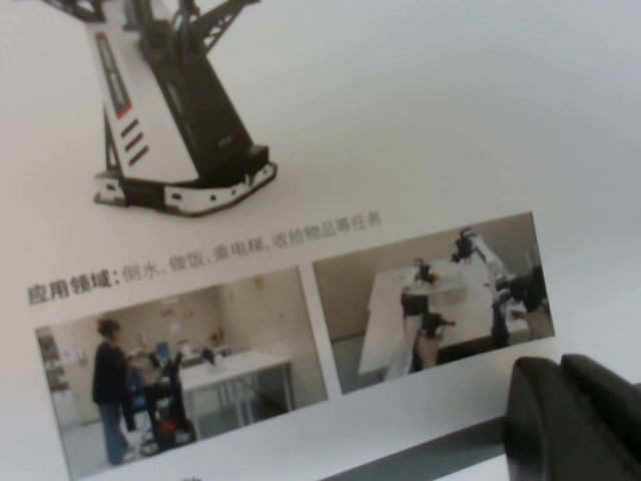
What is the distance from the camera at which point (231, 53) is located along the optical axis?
0.386ft

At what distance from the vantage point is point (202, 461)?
0.113 m

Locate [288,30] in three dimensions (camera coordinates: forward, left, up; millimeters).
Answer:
(120, 6, 43)

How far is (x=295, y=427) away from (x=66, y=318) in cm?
4.7

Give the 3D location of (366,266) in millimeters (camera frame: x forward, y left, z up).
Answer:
(122, -10, -3)

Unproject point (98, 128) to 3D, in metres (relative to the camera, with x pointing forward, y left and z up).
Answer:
(0.112, 0.040, 0.022)

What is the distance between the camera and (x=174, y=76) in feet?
0.377

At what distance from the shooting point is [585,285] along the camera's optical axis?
0.133 m

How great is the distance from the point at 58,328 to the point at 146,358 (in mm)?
16

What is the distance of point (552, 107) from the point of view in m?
0.133

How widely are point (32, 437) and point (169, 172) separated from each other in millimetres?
53

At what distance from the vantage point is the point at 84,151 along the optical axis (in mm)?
111

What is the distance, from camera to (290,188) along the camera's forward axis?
0.390ft

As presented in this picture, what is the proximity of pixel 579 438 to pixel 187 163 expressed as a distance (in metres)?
0.080

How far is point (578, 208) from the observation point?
0.134 metres

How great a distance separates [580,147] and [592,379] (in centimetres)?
5.8

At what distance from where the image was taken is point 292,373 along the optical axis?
0.118m
